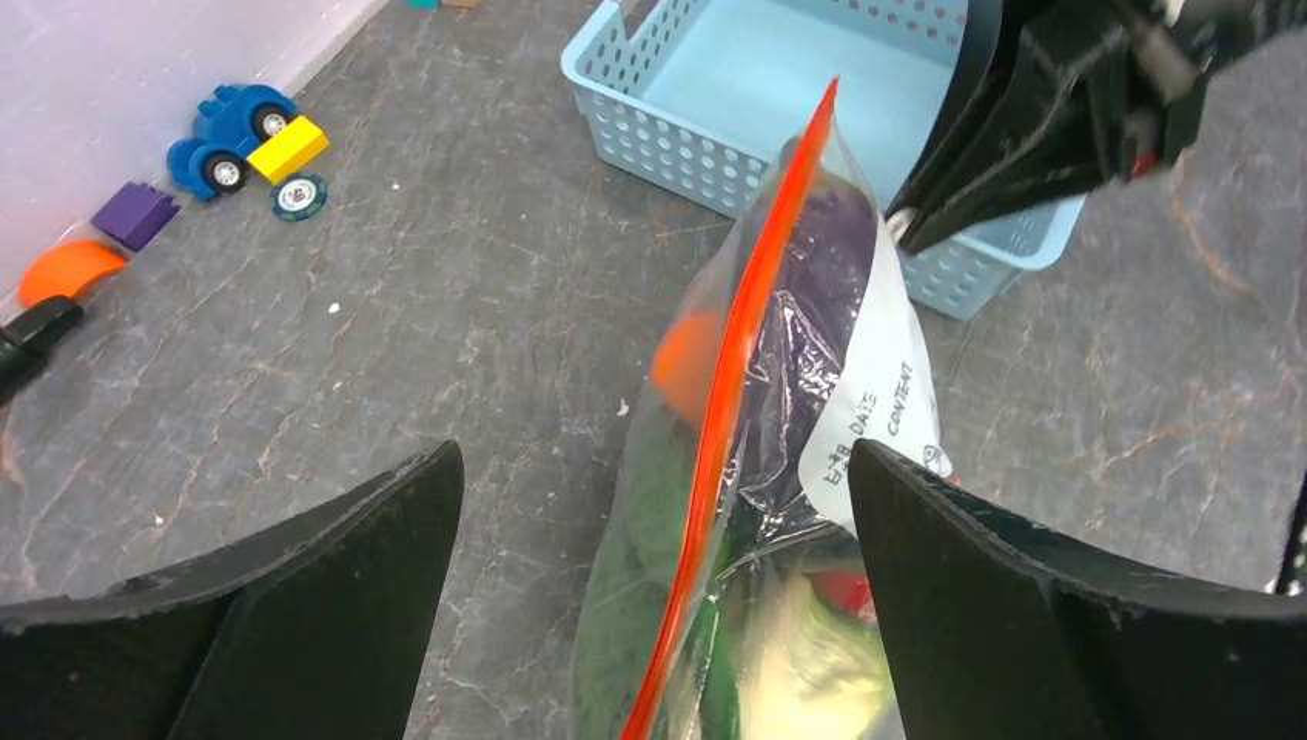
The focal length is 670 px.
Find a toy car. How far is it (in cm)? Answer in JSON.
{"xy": [247, 111], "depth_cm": 45.9}
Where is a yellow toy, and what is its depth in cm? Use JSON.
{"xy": [296, 145], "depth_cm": 46.5}
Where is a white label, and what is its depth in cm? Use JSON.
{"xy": [877, 409], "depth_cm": 18.9}
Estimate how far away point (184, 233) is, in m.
0.456
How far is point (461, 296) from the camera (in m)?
0.429
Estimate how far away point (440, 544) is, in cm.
13.2
